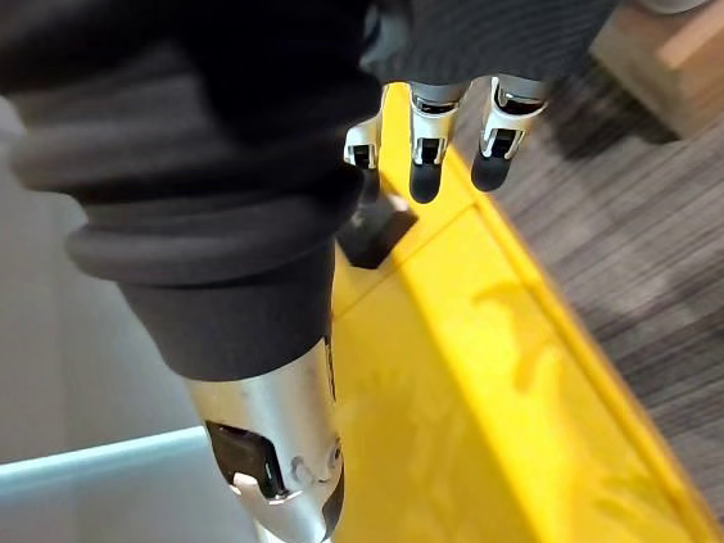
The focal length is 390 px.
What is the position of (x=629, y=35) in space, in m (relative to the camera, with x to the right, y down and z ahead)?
(0.269, -0.238, 0.394)

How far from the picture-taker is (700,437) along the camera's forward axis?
47.3 cm

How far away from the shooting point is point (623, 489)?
35.3cm

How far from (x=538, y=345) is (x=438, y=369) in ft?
0.398

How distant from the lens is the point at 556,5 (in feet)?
0.202

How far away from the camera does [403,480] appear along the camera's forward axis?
19.15 inches

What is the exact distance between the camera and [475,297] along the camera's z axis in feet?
1.509

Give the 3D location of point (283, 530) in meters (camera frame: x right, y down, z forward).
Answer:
(-0.016, 0.054, 0.080)

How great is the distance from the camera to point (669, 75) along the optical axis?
16.38 inches

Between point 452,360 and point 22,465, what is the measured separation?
2.441ft

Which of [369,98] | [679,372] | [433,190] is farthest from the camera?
[679,372]

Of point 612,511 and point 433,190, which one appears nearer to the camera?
point 433,190

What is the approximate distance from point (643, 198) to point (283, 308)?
64.4 cm

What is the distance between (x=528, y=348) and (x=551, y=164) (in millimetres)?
358

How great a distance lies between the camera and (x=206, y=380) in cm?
6.4

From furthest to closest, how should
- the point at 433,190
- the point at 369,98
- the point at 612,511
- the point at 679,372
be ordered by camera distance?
the point at 679,372, the point at 612,511, the point at 433,190, the point at 369,98

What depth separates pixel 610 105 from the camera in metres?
0.589

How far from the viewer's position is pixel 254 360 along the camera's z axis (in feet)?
0.210

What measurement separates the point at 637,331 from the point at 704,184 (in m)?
0.210

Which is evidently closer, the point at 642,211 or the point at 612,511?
the point at 612,511

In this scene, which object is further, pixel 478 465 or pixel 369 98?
pixel 478 465

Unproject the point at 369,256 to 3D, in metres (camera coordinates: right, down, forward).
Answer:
(0.010, -0.022, 0.535)

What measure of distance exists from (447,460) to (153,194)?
486 millimetres
